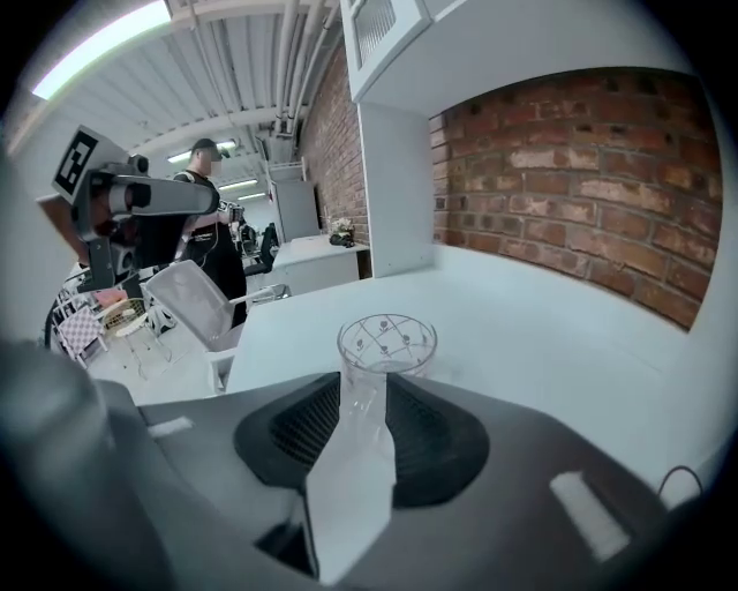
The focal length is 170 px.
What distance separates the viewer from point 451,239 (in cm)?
57.8

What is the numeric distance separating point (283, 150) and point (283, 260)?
11.114 feet

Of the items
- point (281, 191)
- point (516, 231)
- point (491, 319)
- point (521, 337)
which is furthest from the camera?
point (281, 191)

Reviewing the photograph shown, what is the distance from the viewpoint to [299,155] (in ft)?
9.13

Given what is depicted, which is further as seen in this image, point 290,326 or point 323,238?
point 323,238

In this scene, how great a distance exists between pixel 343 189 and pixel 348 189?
151 millimetres

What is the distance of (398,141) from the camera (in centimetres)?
40.1

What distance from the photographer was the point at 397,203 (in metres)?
0.47

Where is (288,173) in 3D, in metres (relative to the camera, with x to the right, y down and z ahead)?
(-1.349, -2.030, 2.633)

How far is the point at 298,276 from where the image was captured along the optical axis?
1.07 meters

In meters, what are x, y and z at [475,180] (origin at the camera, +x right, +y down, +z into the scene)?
(0.326, -0.320, 0.421)

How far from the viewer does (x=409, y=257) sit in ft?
1.81

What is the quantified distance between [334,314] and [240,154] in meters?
4.74

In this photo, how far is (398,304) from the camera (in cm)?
40.8

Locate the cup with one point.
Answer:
(386, 343)

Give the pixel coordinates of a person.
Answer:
[208, 219]

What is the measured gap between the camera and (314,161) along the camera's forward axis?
2.06 meters

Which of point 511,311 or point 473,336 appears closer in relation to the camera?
point 473,336

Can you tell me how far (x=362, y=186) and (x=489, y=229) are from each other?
36.44 inches
